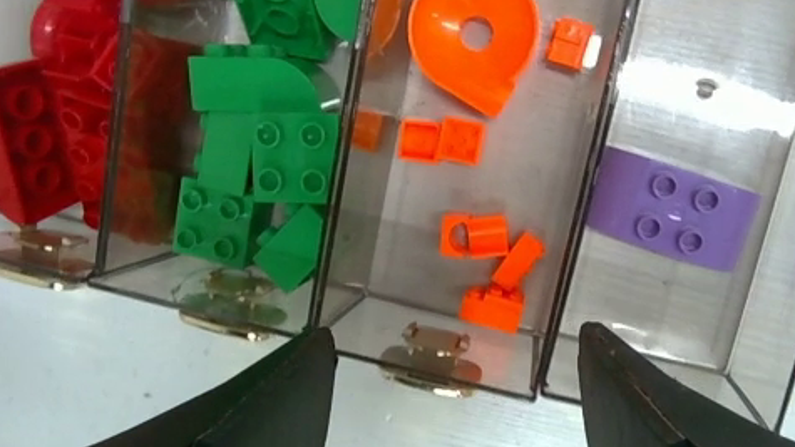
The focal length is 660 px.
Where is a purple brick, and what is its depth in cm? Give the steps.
Position in the image: (655, 206)
Edge pixels: (657, 251), (684, 170)
Apparent span = sqrt((684 - 657)**2 + (251 - 170)**2) = 85 px
Actual span ~ 3.1 cm
Depth = focal length * actual span / apparent span = 660 * 3.1 / 85 = 24.1 cm
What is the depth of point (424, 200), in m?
0.273
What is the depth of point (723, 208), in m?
0.240
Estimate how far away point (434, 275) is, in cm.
27.8
